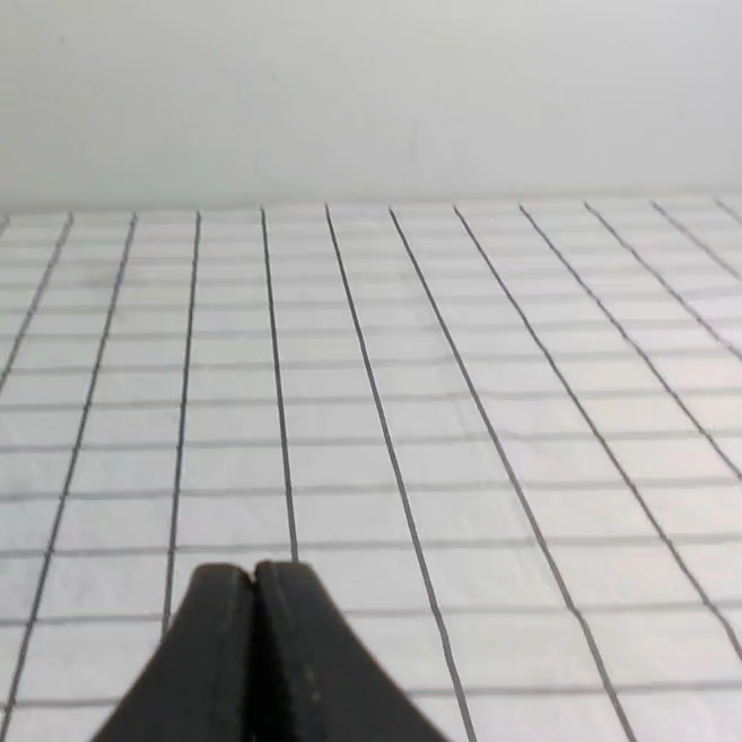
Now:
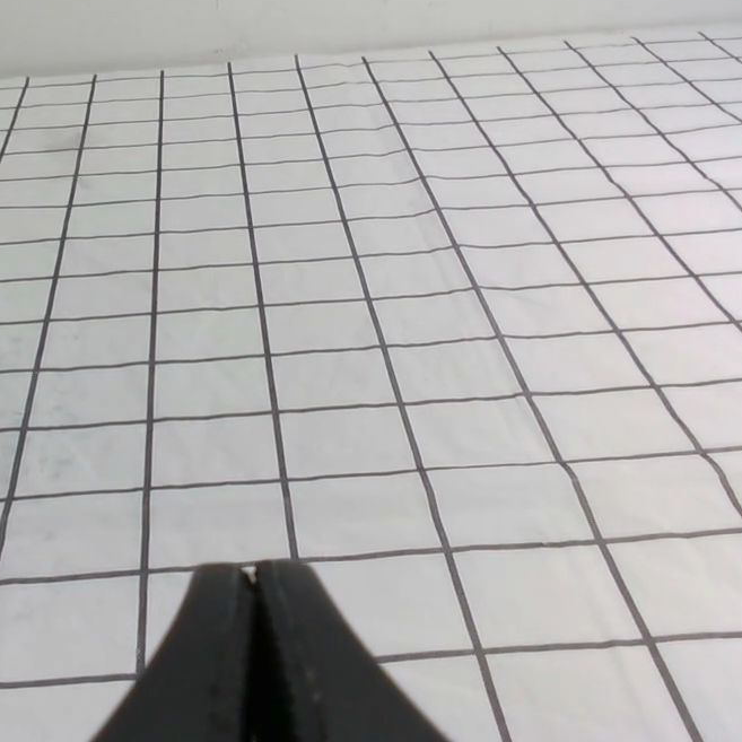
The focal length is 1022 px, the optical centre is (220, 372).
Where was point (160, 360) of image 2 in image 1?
[185, 491]
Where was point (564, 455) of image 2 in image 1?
[575, 602]
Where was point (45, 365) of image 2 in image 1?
[73, 491]
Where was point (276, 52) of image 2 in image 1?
[308, 200]
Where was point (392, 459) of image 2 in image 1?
[407, 598]
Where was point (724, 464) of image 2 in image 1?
[732, 618]
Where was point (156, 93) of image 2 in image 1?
[192, 233]
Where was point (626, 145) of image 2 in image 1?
[641, 303]
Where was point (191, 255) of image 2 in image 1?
[219, 390]
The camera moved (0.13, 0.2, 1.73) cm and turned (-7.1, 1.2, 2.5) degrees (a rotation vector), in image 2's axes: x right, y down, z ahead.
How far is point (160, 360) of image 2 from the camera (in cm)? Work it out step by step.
Match in image 1: (185, 491)
Lens distortion: small
With the camera's turn undone = (185, 491) rotated by (7.1, -1.2, -2.5) degrees = (166, 366)
Parallax in x = 166 - 160 = 6 px, too small to triangulate
Depth ≈ 43.2 cm
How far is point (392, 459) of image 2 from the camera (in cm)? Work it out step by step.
Match in image 1: (407, 598)
Lens distortion: small
With the camera's turn undone = (407, 598) rotated by (7.1, -1.2, -2.5) degrees = (388, 460)
Parallax in x = 388 - 392 = -4 px, too small to triangulate
Depth ≈ 37.2 cm
